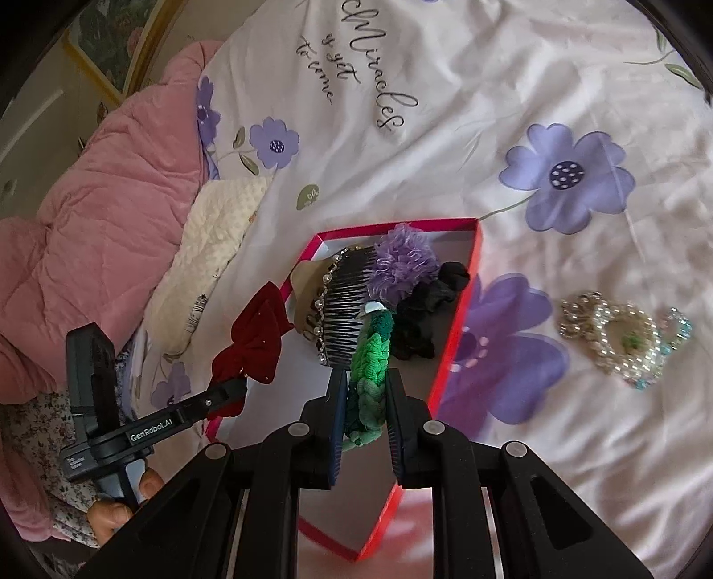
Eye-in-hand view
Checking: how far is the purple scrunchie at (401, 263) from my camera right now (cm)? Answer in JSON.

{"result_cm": 23.5}

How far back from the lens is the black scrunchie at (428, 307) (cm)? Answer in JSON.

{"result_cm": 18.2}

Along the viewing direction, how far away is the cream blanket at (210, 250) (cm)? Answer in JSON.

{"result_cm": 50.0}

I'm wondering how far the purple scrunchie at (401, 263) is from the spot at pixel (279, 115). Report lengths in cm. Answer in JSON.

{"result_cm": 45.3}

